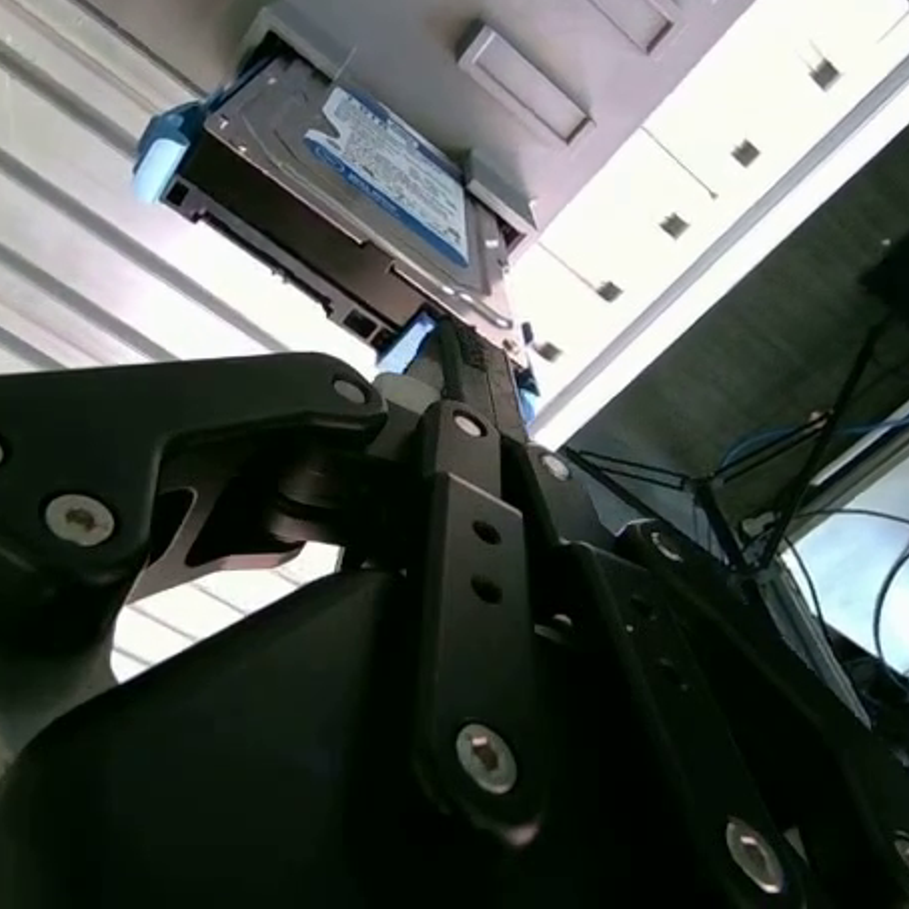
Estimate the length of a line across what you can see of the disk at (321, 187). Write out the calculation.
Actual span ≈ 10.2 cm
Edges: (202, 103), (520, 327)
Span in pixels = sqrt((520 - 202)^2 + (327 - 103)^2) = 389 px
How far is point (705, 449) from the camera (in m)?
1.379
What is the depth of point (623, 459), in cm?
139.1
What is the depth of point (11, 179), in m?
0.341
